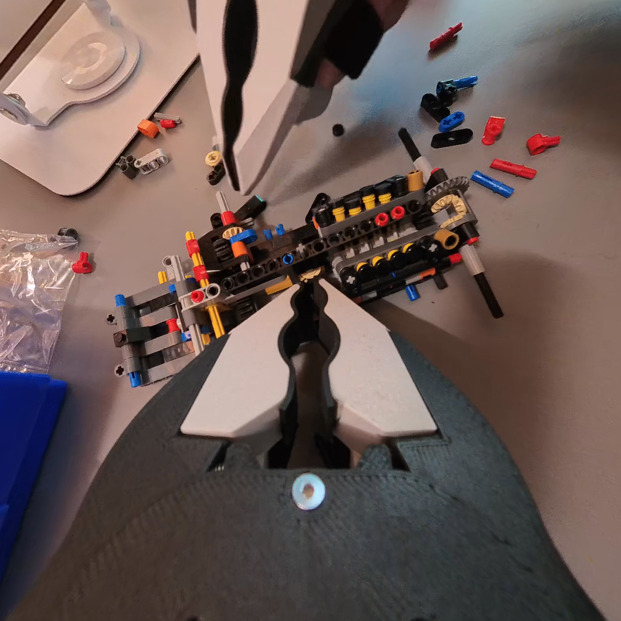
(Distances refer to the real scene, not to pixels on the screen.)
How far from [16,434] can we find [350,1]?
233 millimetres

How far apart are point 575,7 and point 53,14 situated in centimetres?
46.8

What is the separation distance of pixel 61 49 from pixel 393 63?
31.0 cm

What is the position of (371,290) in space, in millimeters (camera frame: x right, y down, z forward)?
(30, -10, 130)

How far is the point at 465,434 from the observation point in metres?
0.063

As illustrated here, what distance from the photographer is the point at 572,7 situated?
17.4cm

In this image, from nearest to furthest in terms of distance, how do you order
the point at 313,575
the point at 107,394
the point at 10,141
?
the point at 313,575
the point at 107,394
the point at 10,141

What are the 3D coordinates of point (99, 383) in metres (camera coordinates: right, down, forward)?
(-0.132, 0.046, 0.164)

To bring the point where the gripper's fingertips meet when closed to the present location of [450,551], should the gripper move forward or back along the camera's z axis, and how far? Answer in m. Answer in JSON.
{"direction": "back", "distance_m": 0.110}

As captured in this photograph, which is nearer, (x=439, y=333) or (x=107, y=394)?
(x=439, y=333)

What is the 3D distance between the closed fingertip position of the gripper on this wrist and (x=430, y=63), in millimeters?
181

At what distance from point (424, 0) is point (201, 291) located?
27.2 cm

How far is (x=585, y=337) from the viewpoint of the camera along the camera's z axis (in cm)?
12.8

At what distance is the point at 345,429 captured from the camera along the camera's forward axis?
69 mm

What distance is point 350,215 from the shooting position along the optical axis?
5.16 inches

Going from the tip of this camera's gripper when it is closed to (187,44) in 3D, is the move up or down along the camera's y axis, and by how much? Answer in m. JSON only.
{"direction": "up", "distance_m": 0.211}

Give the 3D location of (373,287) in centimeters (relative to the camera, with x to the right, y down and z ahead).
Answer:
(3.1, -1.1, 12.8)

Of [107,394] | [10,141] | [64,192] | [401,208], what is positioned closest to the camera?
[401,208]

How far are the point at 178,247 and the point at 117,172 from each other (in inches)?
3.64

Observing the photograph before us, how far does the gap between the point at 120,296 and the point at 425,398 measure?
16.8cm

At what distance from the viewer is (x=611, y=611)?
10.4 centimetres

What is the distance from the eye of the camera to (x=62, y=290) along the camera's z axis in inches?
7.23

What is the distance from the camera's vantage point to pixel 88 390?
0.164 m

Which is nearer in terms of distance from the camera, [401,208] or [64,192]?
[401,208]

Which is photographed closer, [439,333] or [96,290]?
[439,333]

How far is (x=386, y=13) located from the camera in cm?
11.9

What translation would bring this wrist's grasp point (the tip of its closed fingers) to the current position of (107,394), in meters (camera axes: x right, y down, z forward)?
(-0.126, 0.067, 0.010)
